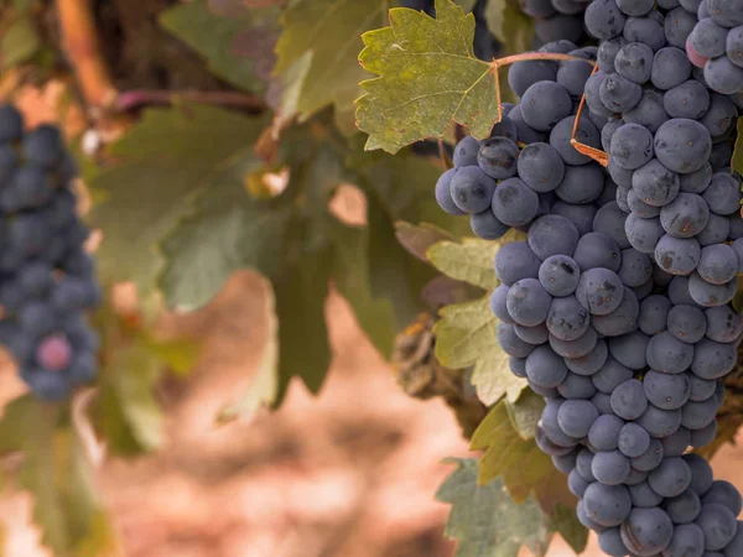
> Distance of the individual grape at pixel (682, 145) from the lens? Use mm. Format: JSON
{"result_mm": 341}
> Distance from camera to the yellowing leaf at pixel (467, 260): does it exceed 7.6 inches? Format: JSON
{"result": true}
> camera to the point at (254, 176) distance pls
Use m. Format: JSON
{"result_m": 0.571}
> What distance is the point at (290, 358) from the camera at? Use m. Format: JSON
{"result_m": 0.582}
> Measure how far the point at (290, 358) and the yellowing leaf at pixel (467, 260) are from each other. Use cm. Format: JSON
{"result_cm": 18.2}
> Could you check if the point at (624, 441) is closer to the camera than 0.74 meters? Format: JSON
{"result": true}
